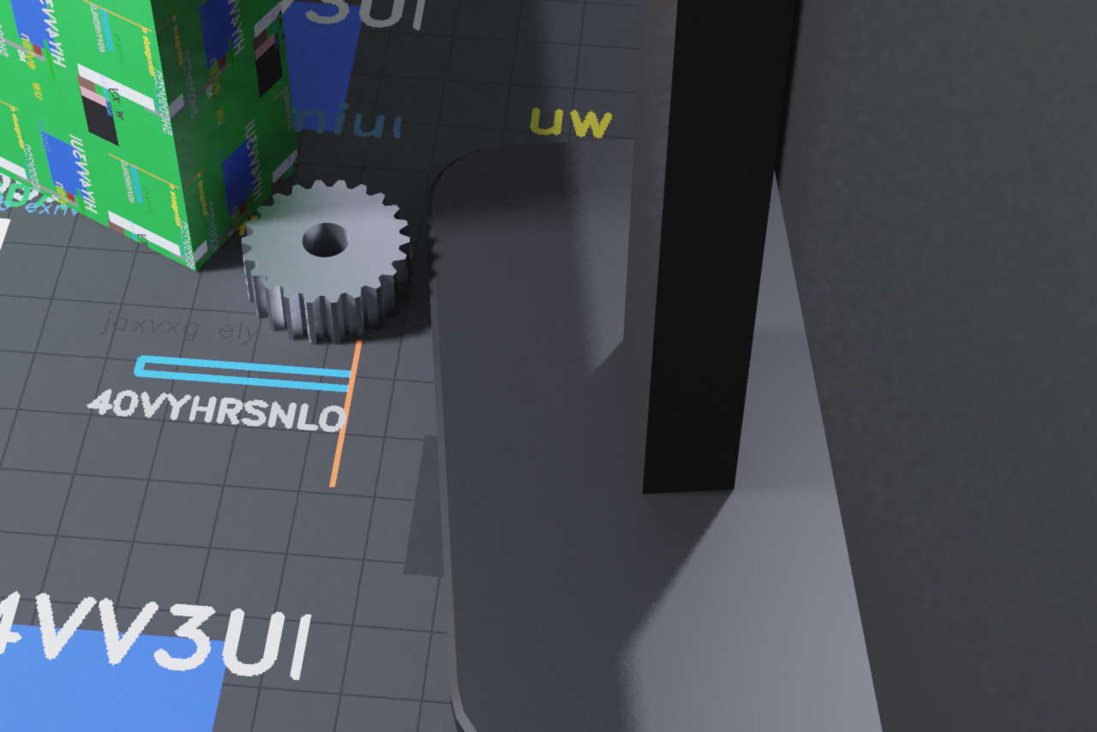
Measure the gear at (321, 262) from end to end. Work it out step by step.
Actual size ≈ 4.8 cm
Opposite edges: (244, 267), (410, 257)
Size in pixels = √((410 - 244)² + (267 - 257)²) = 166 px
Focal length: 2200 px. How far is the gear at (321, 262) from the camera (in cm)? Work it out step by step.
Distance = focal length × actual size / size in pixels = 2200 × 4.8 / 166 = 63.6 cm
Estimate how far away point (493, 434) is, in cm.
60.8
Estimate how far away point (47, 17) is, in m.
0.609
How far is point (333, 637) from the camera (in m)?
0.577
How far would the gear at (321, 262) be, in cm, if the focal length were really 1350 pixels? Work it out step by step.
Distance = focal length × actual size / size in pixels = 1350 × 4.8 / 166 = 39.0 cm
